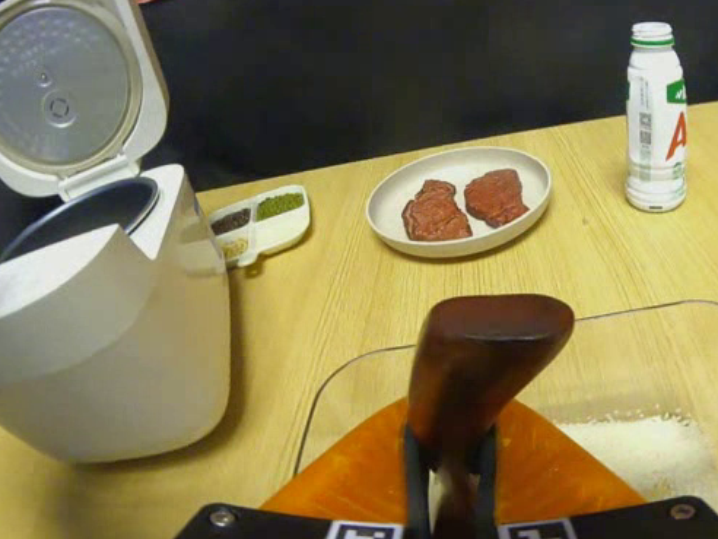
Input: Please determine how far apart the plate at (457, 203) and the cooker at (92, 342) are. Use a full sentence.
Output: The actual distance between the plate at (457, 203) and the cooker at (92, 342) is close to 40.6 cm.
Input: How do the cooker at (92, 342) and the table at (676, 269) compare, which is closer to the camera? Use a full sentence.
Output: Weighing the cooker at (92, 342) against the table at (676, 269) for camera distance, the nearer is the cooker.
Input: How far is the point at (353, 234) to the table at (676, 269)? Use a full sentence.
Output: The point at (353, 234) and the table at (676, 269) are 35.0 cm apart.
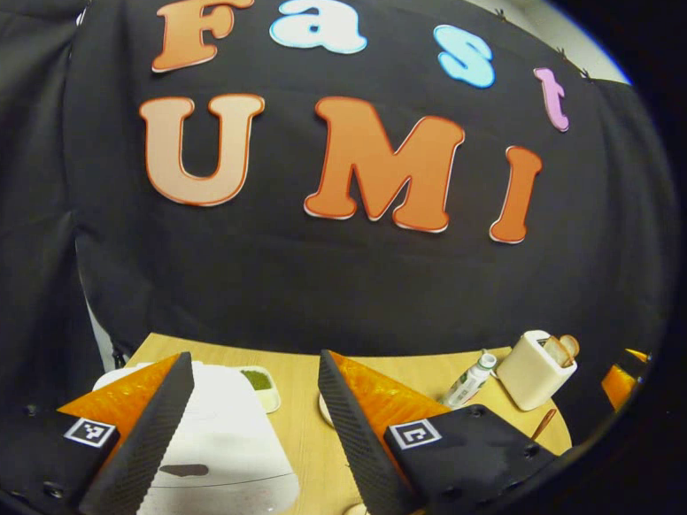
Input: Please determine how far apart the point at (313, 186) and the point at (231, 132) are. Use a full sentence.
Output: The actual distance between the point at (313, 186) and the point at (231, 132) is close to 23.6 cm.
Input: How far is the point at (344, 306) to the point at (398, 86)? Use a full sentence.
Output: The point at (344, 306) and the point at (398, 86) are 62.3 cm apart.
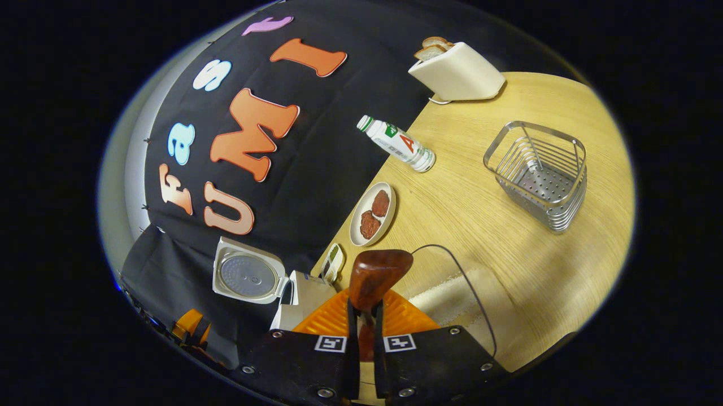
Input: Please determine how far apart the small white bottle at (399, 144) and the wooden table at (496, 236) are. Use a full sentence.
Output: The actual distance between the small white bottle at (399, 144) and the wooden table at (496, 236) is close to 27.1 cm.
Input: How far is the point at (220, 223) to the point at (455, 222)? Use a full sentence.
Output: The point at (220, 223) and the point at (455, 222) are 97.3 cm apart.
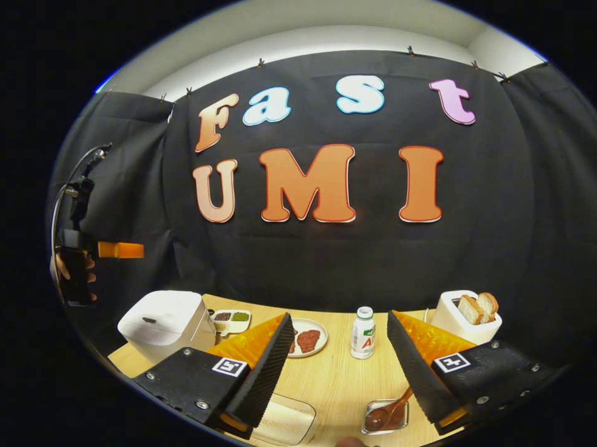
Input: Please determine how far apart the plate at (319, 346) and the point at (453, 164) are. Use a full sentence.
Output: The actual distance between the plate at (319, 346) and the point at (453, 164) is close to 82.5 cm.
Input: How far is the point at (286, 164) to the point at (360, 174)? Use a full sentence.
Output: The point at (286, 164) and the point at (360, 174) are 28.2 cm apart.
